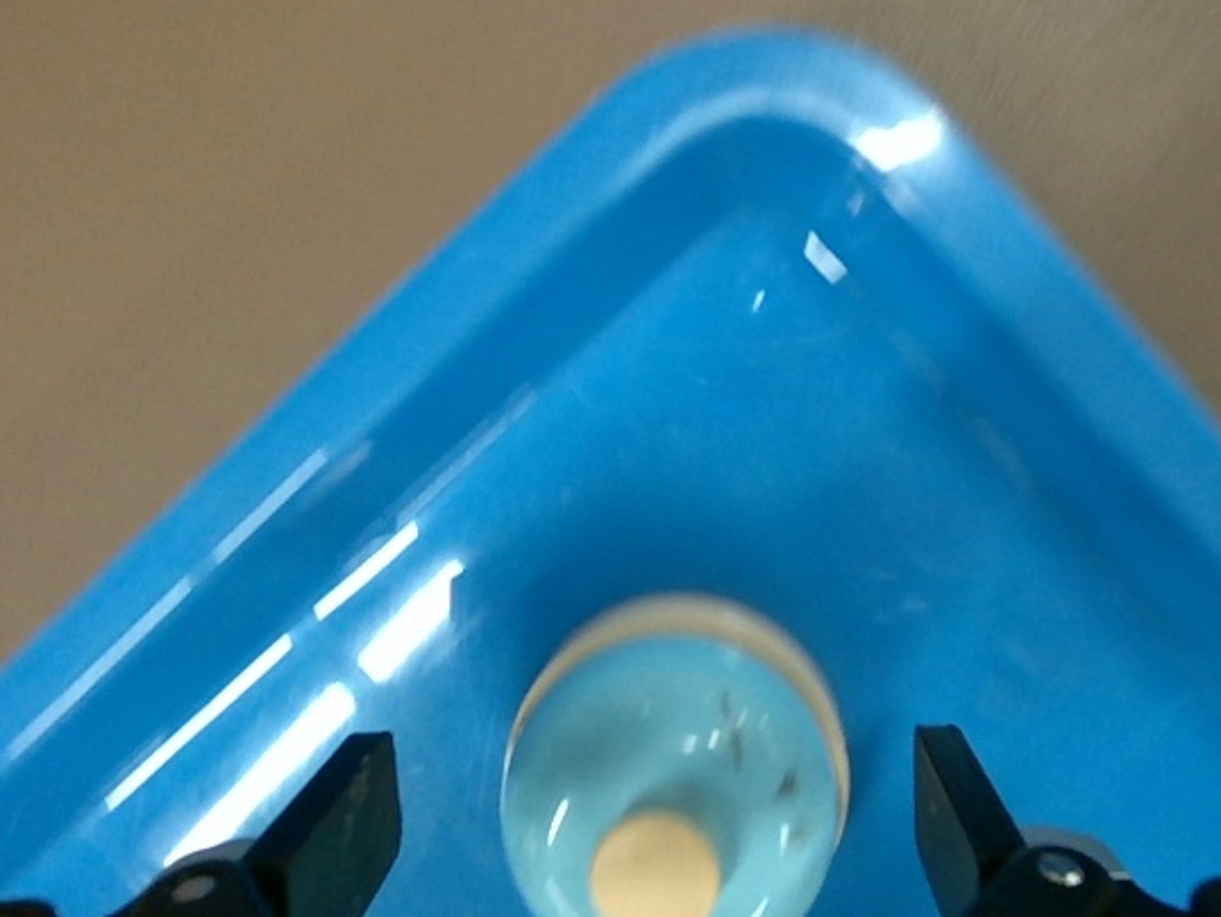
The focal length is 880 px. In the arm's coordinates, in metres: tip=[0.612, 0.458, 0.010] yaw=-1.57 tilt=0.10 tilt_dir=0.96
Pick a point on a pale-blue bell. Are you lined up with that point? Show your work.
Pale-blue bell: pixel (675, 786)
Spot straight below the gripper: (655, 745)
Gap right in the image ≈ 0.007 m
Gap up in the image ≈ 0.004 m
Image right, in the arm's axes = (cos(yaw), sin(yaw)) = (cos(-1.57), sin(-1.57)) = (0.001, -1.000)
Image up, in the arm's axes = (-sin(yaw), cos(yaw)) = (1.000, 0.001)
Move = gap right · image right + gap up · image up = 0.007 · (0.001, -1.000) + 0.004 · (1.000, 0.001) = (0.004, -0.007) m
Goal = tip + move = (0.612, 0.458) + (0.004, -0.007) = (0.616, 0.451) m
Length of the move = √(0.004² + (-0.007)²) = 0.008 m
Lined up (within 0.02 m)? 0.008 < 0.02, so yes
